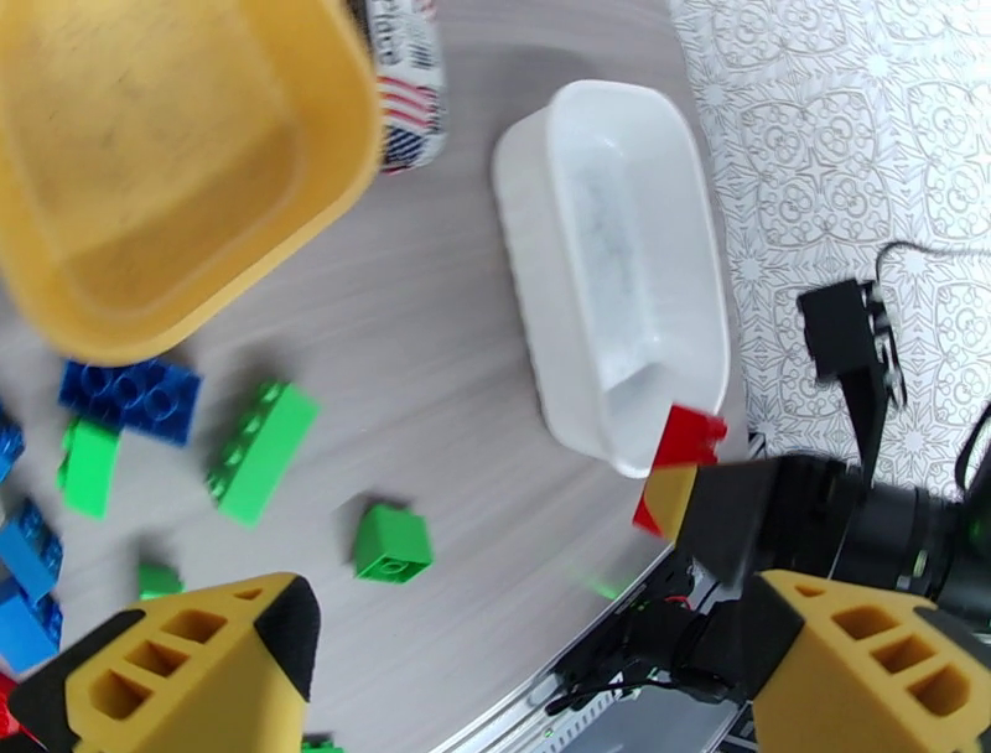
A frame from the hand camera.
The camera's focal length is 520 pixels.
To tow the chunky blue plastic brick at pixel [149, 395] closer to the centre of the photo, which side of it should the rope be tied to, left or right?
Right.

Which of the image's two halves, left or right, should you print if you want the green brick at pixel [255, 458] out of the print?
Right.

